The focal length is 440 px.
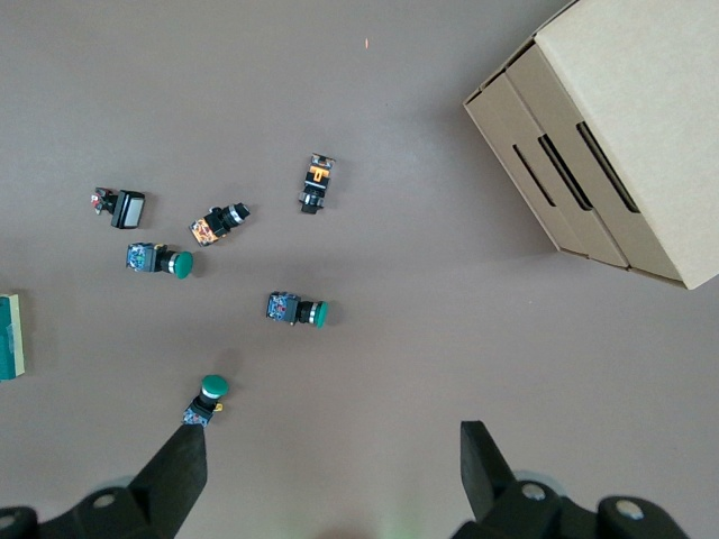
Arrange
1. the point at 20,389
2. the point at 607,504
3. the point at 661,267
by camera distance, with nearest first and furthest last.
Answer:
1. the point at 607,504
2. the point at 661,267
3. the point at 20,389

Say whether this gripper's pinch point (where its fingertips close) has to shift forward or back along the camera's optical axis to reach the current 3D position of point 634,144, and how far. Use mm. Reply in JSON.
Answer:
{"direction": "forward", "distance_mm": 170}

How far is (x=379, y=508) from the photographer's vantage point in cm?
67.5

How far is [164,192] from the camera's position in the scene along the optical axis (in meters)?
0.59

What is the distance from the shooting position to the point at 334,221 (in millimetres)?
596

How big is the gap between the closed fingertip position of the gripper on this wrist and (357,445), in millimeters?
532

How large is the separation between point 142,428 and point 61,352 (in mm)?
163

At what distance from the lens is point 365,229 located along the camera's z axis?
59.8 centimetres

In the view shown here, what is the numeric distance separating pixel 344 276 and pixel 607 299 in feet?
1.23

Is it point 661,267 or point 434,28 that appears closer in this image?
point 661,267

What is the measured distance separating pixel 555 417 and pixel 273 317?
44.1cm

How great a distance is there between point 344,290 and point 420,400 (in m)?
0.20

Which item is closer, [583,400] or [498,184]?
[498,184]

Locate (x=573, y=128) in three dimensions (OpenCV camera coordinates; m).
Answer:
(0.174, -0.118, 0.356)

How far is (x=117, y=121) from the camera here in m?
0.57

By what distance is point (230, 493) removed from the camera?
0.67m

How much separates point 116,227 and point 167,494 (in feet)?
1.87

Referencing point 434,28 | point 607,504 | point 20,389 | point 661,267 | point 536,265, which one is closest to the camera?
point 607,504

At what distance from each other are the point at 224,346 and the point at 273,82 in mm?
371

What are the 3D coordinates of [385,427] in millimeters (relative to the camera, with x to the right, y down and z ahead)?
(35, 234, 650)

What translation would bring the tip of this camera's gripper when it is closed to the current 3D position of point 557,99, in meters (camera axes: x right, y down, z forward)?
(0.169, -0.199, 0.186)

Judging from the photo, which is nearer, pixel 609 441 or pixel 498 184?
pixel 498 184

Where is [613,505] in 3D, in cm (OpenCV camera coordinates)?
(5.7, 5.3, 9.8)

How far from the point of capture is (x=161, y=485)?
0.380 feet

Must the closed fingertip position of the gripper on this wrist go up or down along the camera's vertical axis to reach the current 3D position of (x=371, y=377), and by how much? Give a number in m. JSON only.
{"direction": "down", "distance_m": 0.096}

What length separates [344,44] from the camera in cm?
55.6

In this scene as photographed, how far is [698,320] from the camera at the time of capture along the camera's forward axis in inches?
24.25
